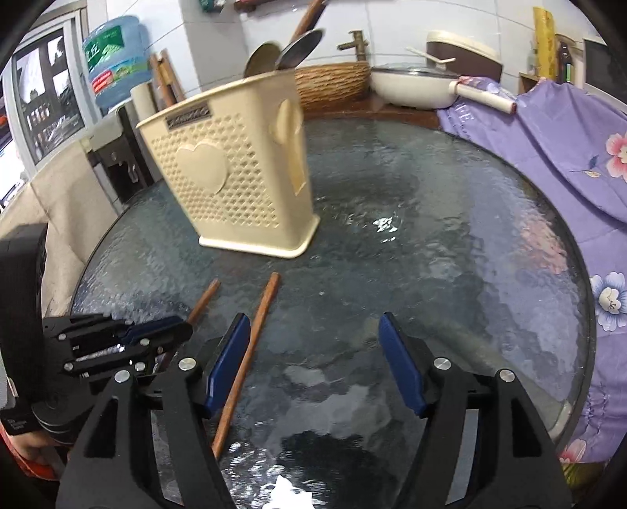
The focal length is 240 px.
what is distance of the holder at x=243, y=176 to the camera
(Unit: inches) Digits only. 6.7
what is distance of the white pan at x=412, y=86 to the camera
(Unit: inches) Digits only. 19.6
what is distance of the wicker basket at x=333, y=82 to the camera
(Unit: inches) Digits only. 23.3
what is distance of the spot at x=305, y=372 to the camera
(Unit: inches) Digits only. 5.8
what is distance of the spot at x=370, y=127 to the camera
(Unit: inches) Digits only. 18.9
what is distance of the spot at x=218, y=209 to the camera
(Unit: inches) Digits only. 8.3
